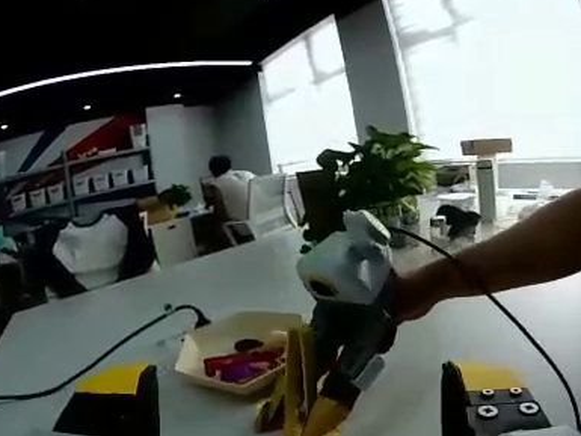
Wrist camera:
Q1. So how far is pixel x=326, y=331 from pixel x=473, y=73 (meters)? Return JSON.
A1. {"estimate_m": 2.4}

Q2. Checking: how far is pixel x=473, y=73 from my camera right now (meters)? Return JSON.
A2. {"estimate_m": 1.9}

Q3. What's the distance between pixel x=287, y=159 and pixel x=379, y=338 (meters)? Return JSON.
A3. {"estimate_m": 3.9}

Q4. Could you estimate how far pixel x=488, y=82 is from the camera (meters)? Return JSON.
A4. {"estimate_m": 1.8}

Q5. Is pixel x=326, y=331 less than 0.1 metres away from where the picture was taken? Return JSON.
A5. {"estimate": false}

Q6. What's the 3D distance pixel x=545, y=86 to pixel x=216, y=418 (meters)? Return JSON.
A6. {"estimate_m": 2.4}

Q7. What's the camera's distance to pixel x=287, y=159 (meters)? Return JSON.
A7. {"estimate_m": 4.1}

